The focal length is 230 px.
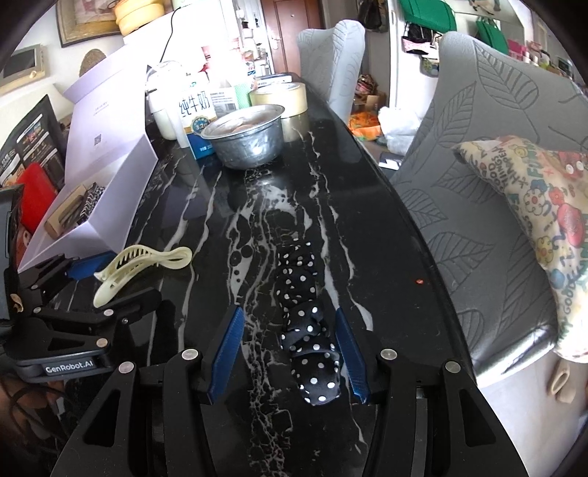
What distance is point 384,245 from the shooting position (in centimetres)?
15.9

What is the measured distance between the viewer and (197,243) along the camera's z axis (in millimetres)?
186

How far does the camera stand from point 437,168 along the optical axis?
0.285 m

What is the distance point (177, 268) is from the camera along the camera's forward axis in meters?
0.170

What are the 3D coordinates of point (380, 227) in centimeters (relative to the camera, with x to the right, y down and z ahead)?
(7.3, -1.9, 17.0)

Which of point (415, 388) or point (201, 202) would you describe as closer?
point (415, 388)

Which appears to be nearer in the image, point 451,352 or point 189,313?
point 451,352

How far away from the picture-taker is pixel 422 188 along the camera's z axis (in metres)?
0.318

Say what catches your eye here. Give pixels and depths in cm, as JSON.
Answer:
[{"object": "grey chair", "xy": [456, 189], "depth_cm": 25.3}, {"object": "polka-dot scrunchie", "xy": [305, 316], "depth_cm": 11.0}]

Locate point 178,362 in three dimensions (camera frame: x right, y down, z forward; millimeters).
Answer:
(-40, 40, 68)

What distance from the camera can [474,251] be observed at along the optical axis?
0.221 meters

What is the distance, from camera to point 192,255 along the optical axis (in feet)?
0.583

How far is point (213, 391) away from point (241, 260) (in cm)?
11.3

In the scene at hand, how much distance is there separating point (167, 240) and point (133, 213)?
0.306 ft

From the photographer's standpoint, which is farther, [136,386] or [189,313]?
[189,313]

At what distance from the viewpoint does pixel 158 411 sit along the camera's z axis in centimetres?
10.1

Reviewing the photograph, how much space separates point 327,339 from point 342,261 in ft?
0.211

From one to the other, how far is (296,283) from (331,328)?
36mm
